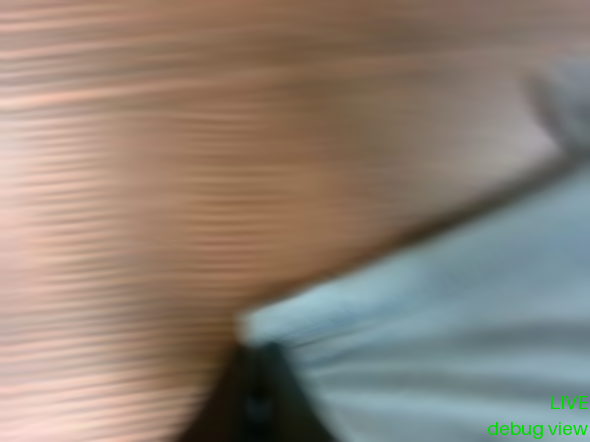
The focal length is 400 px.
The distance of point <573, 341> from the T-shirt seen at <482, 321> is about 0.026 m.
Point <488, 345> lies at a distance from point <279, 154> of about 0.073 m.
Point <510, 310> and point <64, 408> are 0.113 m apart.
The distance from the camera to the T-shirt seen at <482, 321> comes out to 0.104 m.
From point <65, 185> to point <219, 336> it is 0.049 m.
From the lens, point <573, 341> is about 0.109 m away.
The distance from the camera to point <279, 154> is 0.089 m.
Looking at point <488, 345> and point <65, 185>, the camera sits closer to point <65, 185>.
